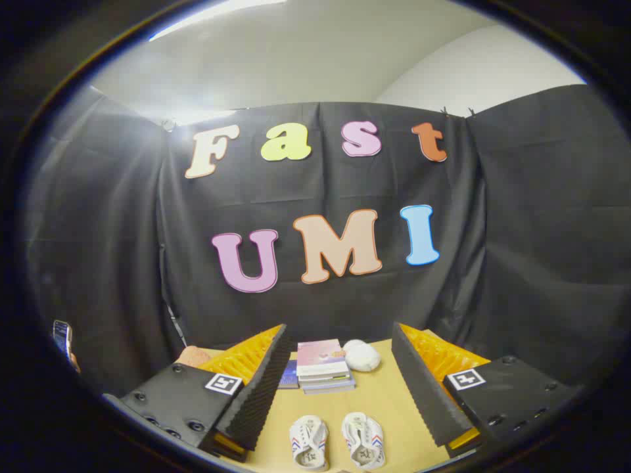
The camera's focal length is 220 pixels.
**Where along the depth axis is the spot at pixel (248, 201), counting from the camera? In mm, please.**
Approximately 937 millimeters.

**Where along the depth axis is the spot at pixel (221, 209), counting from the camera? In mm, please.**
It's roughly 932 millimeters from the lens.

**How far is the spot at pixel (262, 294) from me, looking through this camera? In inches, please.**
35.8 inches or so.

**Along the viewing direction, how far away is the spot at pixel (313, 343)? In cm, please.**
About 71.6 centimeters from the camera.

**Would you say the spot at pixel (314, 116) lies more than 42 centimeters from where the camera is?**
yes

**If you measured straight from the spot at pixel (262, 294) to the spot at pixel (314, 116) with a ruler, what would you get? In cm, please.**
Straight line: 104.5 centimeters.

